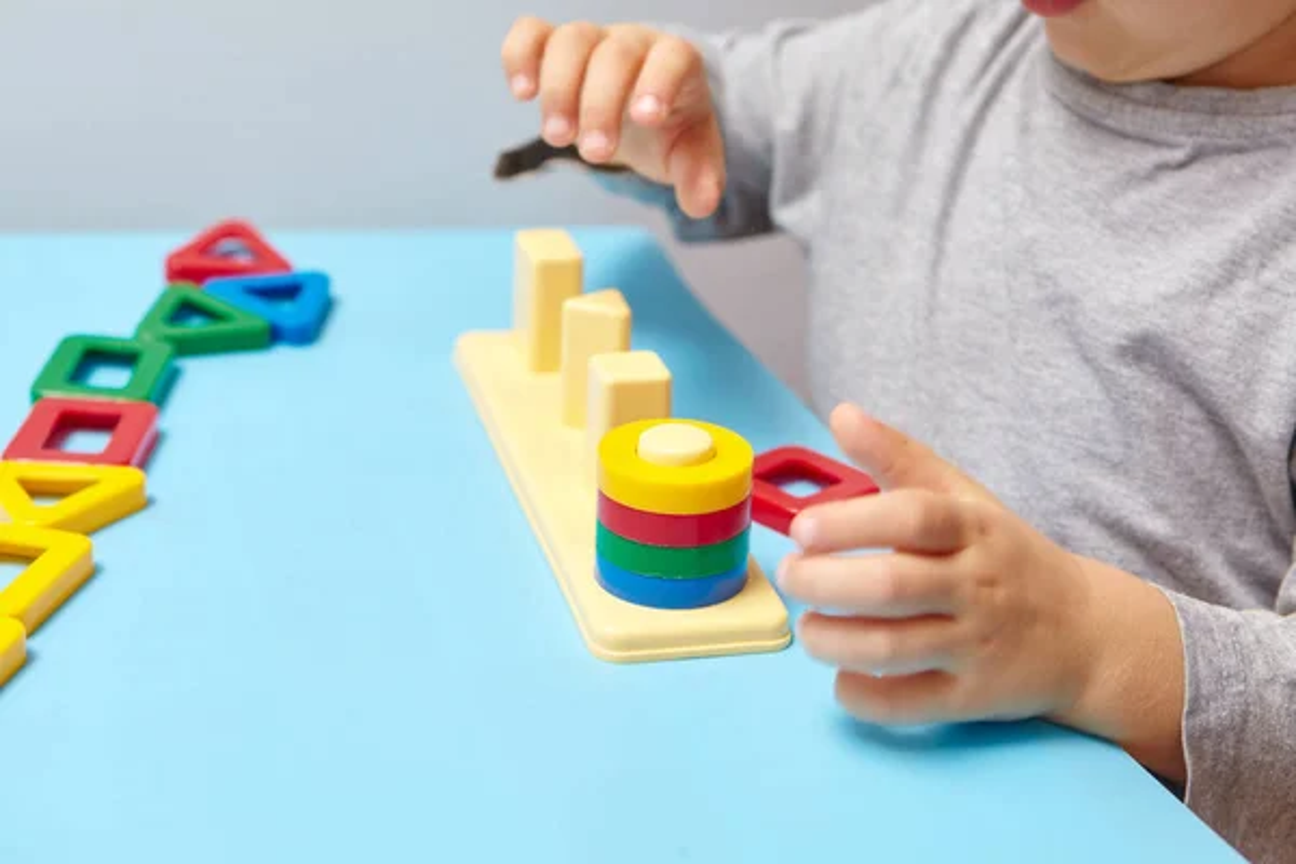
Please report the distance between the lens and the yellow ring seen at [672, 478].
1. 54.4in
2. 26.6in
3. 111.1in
2
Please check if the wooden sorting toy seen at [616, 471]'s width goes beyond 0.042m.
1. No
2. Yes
2
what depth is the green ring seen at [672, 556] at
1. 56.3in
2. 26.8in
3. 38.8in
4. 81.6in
2
